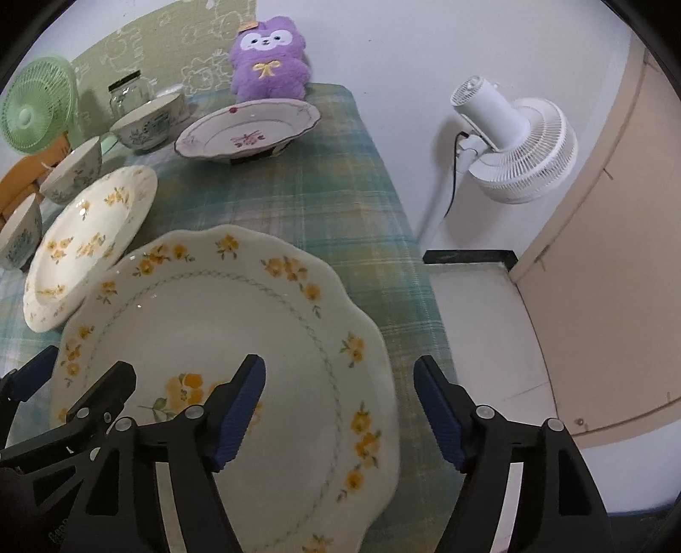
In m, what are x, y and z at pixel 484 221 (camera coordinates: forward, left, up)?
(0.888, -0.567, 0.271)

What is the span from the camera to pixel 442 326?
6.23 inches

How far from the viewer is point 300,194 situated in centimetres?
21.8

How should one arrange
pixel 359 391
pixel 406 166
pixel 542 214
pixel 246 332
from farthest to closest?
pixel 542 214, pixel 406 166, pixel 246 332, pixel 359 391

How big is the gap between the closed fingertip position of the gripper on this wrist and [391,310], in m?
0.052

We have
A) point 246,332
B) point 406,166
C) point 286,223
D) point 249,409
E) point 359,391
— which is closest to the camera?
point 249,409

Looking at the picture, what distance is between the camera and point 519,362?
0.872 metres

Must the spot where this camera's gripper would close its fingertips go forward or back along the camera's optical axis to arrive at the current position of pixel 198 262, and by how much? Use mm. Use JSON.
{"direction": "forward", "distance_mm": 19}

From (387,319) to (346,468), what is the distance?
91mm

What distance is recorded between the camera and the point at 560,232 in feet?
2.424

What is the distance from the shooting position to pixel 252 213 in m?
0.204

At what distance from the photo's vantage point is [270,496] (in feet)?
0.312

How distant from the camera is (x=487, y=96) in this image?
0.314m

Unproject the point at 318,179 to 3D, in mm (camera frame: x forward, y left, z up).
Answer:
(232, 20, 106)

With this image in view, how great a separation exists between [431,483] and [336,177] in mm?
253

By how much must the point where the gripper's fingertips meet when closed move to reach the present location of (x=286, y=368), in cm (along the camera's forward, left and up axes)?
(0.1, 2.8, -0.3)

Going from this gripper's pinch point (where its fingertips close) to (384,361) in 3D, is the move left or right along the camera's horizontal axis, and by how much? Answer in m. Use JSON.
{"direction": "right", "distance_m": 0.018}

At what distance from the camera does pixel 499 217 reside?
861 mm

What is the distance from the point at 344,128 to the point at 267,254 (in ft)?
0.826

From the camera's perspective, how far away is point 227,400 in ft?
0.234

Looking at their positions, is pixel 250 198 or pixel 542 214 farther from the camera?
pixel 542 214

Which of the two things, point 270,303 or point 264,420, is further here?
point 270,303

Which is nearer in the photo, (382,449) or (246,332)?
(382,449)

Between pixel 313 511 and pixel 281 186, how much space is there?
24.4cm

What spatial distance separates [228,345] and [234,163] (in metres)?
0.204

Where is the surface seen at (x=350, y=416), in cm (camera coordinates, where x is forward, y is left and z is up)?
(10.8, -0.5, -5.6)

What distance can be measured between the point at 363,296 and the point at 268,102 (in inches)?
12.42
